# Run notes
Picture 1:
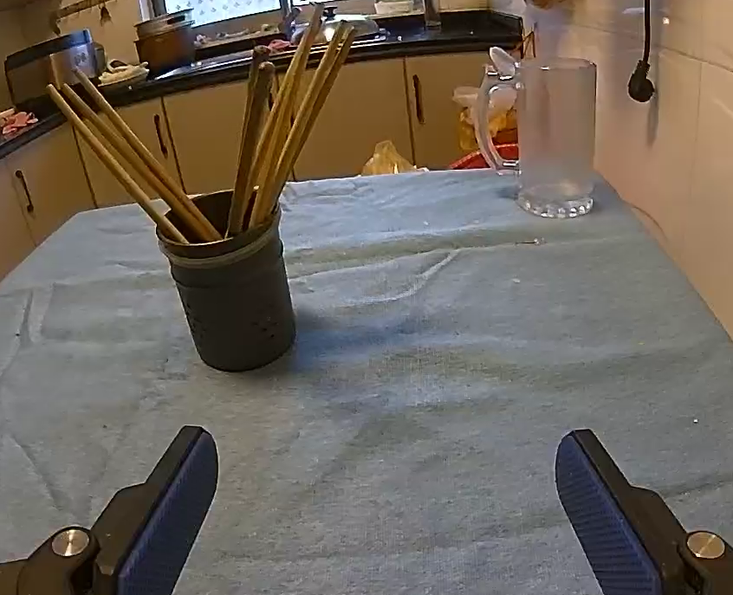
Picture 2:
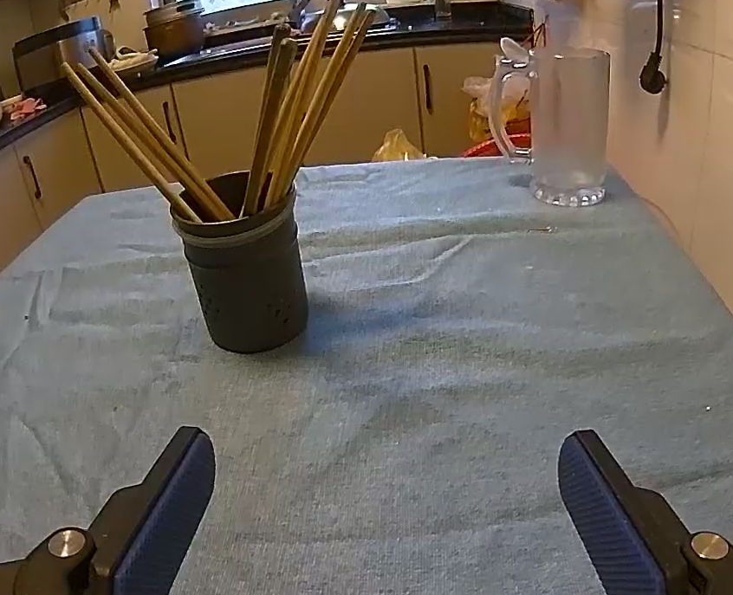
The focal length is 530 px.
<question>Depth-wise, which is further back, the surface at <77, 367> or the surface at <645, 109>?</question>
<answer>surface at <645, 109></answer>
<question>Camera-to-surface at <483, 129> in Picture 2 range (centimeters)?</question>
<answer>124.6</answer>
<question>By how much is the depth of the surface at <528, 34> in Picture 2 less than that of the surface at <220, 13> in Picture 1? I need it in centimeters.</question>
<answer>60.9</answer>
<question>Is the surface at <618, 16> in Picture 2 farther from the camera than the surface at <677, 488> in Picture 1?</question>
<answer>yes</answer>
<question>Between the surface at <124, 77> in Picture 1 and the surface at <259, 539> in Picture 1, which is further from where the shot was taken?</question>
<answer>surface at <124, 77> in Picture 1</answer>
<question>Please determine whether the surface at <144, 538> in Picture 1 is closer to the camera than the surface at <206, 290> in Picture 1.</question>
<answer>yes</answer>
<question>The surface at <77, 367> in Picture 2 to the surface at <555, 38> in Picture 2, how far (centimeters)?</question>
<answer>117.8</answer>
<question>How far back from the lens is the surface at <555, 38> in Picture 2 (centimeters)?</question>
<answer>108.0</answer>
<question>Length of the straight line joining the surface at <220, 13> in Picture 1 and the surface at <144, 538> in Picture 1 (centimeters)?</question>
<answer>224.4</answer>
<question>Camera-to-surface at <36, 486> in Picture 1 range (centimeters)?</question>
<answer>26.9</answer>
